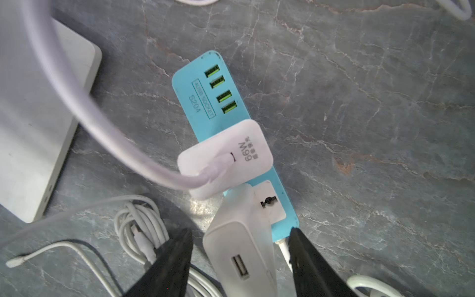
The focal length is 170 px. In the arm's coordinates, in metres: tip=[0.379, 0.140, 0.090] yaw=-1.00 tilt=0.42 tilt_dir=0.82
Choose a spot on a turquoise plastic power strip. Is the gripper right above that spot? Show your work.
Turquoise plastic power strip: at (195, 103)
Where the gripper would land: (247, 193)
Gap right in the picture: about -0.042 m
Gap up in the picture: about 0.081 m
Picture right, in the arm's axes = (cos(yaw), sin(yaw)) = (cos(-1.00), sin(-1.00)) = (0.540, -0.841)
Picture up, in the arm's axes = (-sin(yaw), cos(yaw)) = (0.841, 0.540)
Move = gap right * picture right + gap up * picture up = -0.042 * (0.540, -0.841) + 0.081 * (0.841, 0.540) = (0.045, 0.079) m
Target = tip + move = (0.379, 0.140) + (0.045, 0.079) = (0.424, 0.219) m
Length of the move = sqrt(0.045^2 + 0.079^2) = 0.091 m
Lined up (within 0.02 m)? 0.091 >= 0.02, so no
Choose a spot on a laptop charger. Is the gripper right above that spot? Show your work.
Laptop charger: at (242, 143)
Where the gripper would land: (247, 193)
Gap right in the picture: about 0.001 m
Gap up in the picture: about 0.051 m
Picture right, in the arm's axes = (cos(yaw), sin(yaw)) = (cos(-1.00), sin(-1.00)) = (0.540, -0.841)
Picture up, in the arm's axes = (-sin(yaw), cos(yaw)) = (0.841, 0.540)
Move = gap right * picture right + gap up * picture up = 0.001 * (0.540, -0.841) + 0.051 * (0.841, 0.540) = (0.043, 0.027) m
Target = tip + move = (0.379, 0.140) + (0.043, 0.027) = (0.422, 0.167) m
Length of the move = sqrt(0.043^2 + 0.027^2) = 0.051 m
Lined up (within 0.02 m)? 0.051 >= 0.02, so no
